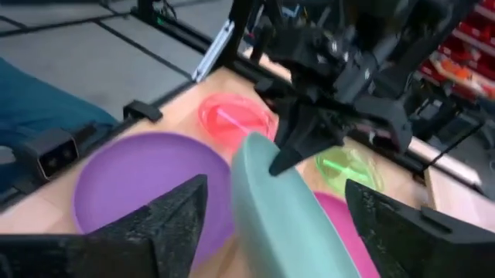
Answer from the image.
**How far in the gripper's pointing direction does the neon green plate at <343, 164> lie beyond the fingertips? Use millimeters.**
360

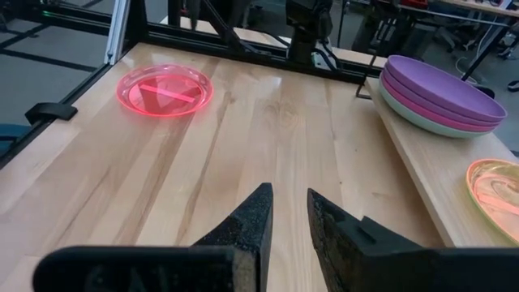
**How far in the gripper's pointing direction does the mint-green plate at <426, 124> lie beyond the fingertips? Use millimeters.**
278

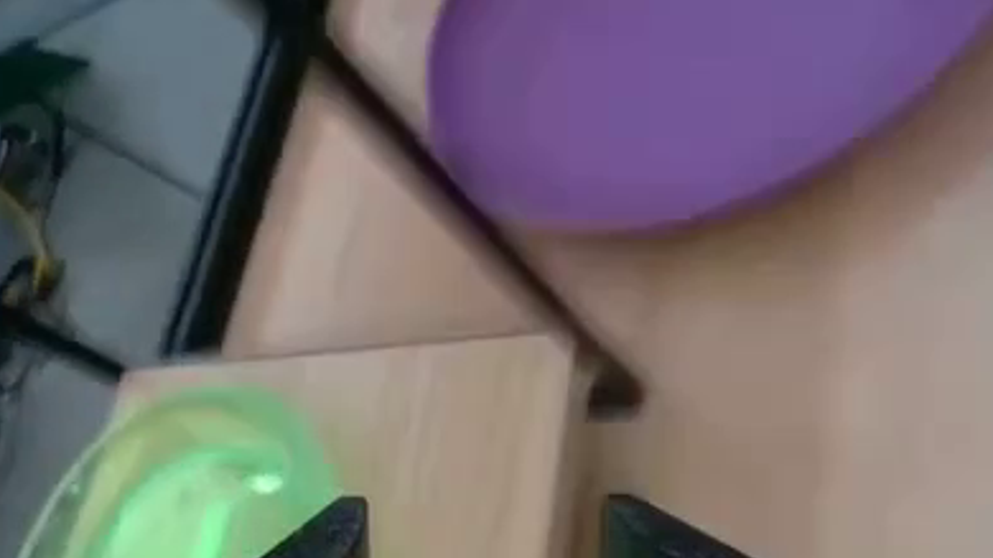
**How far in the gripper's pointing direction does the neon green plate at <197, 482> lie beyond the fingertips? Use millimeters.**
146

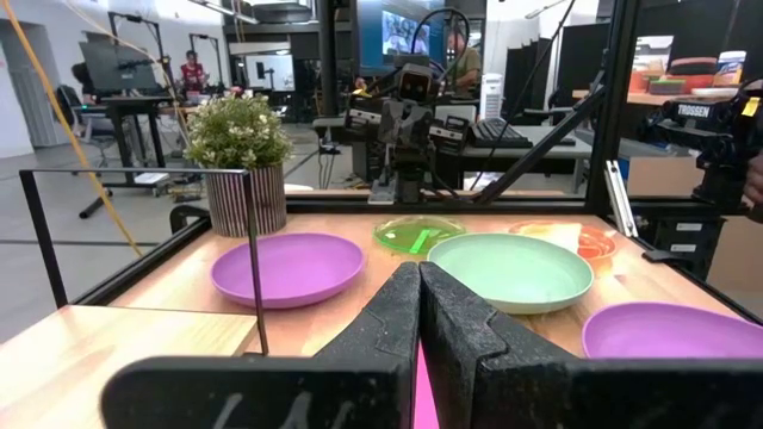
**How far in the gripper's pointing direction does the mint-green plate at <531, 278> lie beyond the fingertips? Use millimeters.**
342

